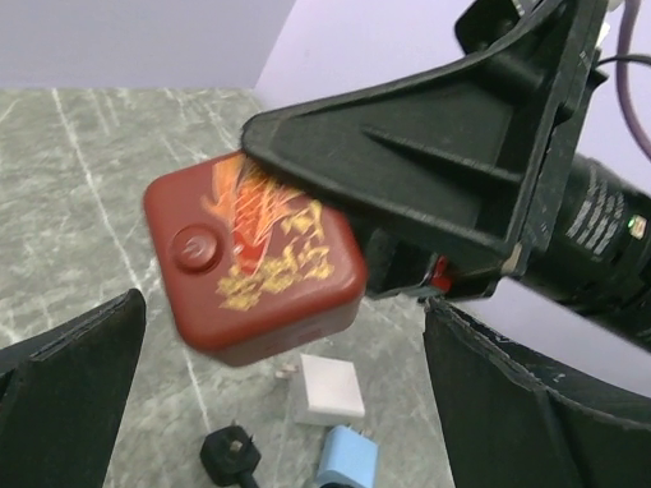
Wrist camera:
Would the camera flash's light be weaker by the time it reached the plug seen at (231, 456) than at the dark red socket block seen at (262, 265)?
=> yes
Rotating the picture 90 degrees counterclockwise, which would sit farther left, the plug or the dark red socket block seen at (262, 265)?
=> the dark red socket block
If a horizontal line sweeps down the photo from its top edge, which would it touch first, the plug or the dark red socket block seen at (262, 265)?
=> the dark red socket block
